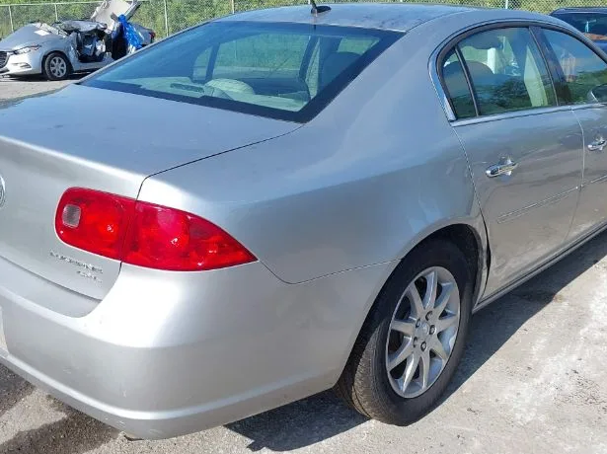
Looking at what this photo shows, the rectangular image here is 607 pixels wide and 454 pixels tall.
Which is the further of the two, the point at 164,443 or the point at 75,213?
the point at 164,443

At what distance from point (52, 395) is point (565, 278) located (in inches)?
129

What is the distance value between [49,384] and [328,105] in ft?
4.36

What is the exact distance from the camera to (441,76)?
121 inches

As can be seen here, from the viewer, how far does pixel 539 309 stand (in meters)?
4.15

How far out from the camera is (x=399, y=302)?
9.02ft

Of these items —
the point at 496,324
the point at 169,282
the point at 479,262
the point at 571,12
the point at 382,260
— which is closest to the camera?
the point at 169,282

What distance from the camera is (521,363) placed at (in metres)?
3.54

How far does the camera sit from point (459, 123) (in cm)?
303

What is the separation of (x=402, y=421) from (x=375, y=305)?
0.59 metres

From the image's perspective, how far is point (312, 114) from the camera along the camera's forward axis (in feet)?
8.55

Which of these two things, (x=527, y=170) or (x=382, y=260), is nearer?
(x=382, y=260)

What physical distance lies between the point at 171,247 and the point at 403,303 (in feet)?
3.59

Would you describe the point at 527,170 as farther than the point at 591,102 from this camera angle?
No

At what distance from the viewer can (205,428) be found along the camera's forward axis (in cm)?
232

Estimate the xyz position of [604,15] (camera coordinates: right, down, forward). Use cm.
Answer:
(498, -350, 1217)

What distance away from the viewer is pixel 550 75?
3781 millimetres

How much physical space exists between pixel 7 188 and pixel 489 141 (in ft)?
6.24

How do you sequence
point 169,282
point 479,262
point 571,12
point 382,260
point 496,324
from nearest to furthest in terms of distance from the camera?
point 169,282
point 382,260
point 479,262
point 496,324
point 571,12

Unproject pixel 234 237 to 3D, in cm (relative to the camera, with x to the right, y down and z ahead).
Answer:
(-20, 3, 216)

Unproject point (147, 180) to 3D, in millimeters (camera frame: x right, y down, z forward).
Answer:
(-449, -135, 2134)

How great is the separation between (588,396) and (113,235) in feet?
7.28

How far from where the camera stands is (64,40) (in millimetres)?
16460
